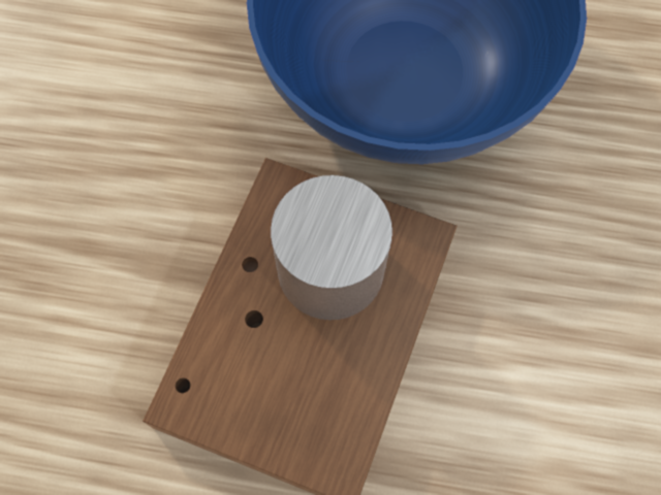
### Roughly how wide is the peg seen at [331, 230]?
50 millimeters

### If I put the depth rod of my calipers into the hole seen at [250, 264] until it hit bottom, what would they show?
6 millimeters

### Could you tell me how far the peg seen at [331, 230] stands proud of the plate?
49 millimeters

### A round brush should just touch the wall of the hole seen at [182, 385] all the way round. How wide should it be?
7 millimeters

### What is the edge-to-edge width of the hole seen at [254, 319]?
9 millimeters

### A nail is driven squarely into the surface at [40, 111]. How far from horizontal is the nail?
90°

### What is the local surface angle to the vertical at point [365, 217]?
90°

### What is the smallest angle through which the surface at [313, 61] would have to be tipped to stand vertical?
51°

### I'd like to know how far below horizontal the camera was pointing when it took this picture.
70°

